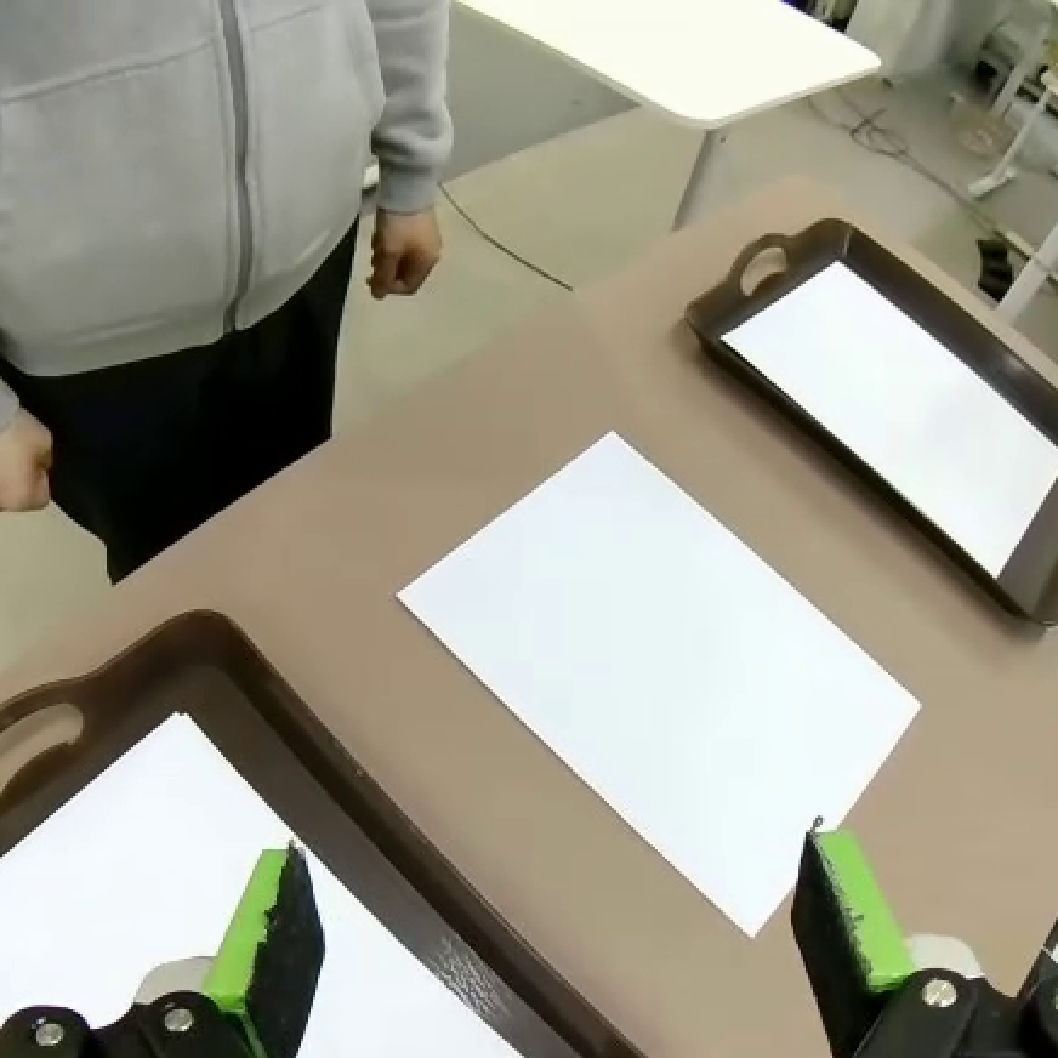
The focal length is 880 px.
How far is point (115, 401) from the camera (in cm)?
64.8
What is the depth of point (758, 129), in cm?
273.3
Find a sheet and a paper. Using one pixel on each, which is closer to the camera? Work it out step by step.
Sheet: at (122, 886), depth: about 41.2 cm
Paper: at (649, 649), depth: about 54.9 cm
Depths: 41.2 < 54.9
Closer to the camera: sheet
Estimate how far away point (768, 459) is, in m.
0.65
